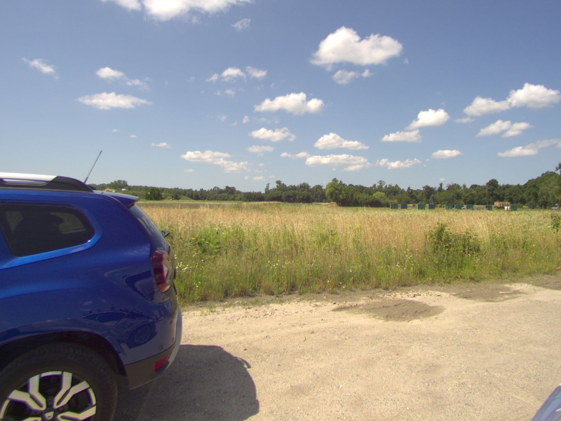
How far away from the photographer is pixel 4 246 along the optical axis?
2.05 m

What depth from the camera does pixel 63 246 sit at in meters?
2.21

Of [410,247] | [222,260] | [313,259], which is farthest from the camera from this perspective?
[410,247]

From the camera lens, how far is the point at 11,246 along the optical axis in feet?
6.98

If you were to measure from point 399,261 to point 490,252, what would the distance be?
3.31 meters

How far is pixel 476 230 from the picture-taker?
11.6m

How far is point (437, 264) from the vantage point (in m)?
8.04

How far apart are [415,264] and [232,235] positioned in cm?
411

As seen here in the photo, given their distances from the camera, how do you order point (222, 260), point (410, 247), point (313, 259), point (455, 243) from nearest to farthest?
point (222, 260)
point (313, 259)
point (410, 247)
point (455, 243)

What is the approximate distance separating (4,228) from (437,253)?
28.1 feet

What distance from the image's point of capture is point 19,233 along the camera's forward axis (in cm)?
215

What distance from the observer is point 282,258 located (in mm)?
6825

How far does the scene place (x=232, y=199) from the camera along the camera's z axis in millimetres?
33168

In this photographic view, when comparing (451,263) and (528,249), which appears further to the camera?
(528,249)

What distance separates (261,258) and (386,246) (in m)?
3.27

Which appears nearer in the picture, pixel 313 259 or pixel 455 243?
pixel 313 259

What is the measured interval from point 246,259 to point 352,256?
2.34m

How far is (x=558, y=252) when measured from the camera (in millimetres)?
9562

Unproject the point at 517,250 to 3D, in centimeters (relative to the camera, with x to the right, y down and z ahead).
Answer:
(603, 96, 931)

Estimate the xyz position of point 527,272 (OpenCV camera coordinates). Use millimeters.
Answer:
(5622, 1351, 8346)

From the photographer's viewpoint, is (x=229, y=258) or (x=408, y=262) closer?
(x=229, y=258)

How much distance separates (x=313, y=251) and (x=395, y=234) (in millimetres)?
2595

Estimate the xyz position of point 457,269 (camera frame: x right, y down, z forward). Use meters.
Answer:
(3.82, 1.23, 7.91)
